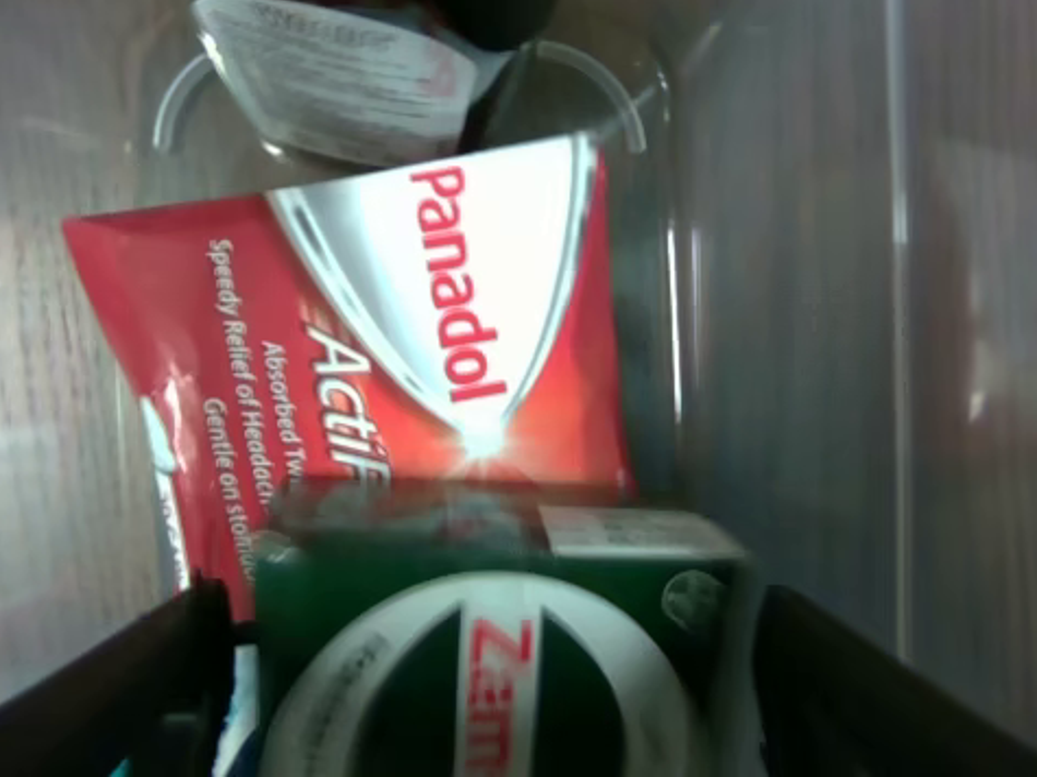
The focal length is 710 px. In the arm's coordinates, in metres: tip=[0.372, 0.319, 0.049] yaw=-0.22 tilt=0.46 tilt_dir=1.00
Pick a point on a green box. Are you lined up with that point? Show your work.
Green box: at (501, 592)
Spot straight below the gripper: (492, 640)
Gap right in the image ≈ -0.002 m
Gap up in the image ≈ 0.013 m
Image right, in the arm's axes = (cos(yaw), sin(yaw)) = (cos(-0.22), sin(-0.22)) = (0.976, -0.218)
Image up, in the arm's axes = (-sin(yaw), cos(yaw)) = (0.218, 0.976)
Move = gap right * image right + gap up * image up = -0.002 * (0.976, -0.218) + 0.013 * (0.218, 0.976) = (0.001, 0.013) m
Goal = tip + move = (0.372, 0.319) + (0.001, 0.013) = (0.373, 0.332) m
Length of the move = sqrt(0.001^2 + 0.013^2) = 0.013 m
Lined up (within 0.02 m)? 0.013 < 0.02, so yes
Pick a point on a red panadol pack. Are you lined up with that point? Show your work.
Red panadol pack: at (433, 319)
Spot straight below the gripper: (492, 640)
Gap right in the image ≈ -0.008 m
Gap up in the image ≈ 0.044 m
Image right, in the arm's axes = (cos(yaw), sin(yaw)) = (cos(-0.22), sin(-0.22)) = (0.976, -0.218)
Image up, in the arm's axes = (-sin(yaw), cos(yaw)) = (0.218, 0.976)
Move = gap right * image right + gap up * image up = -0.008 * (0.976, -0.218) + 0.044 * (0.218, 0.976) = (0.002, 0.045) m
Goal = tip + move = (0.372, 0.319) + (0.002, 0.045) = (0.374, 0.364) m
Length of the move = sqrt(0.002^2 + 0.045^2) = 0.045 m
Lined up (within 0.02 m)? 0.045 >= 0.02, so no
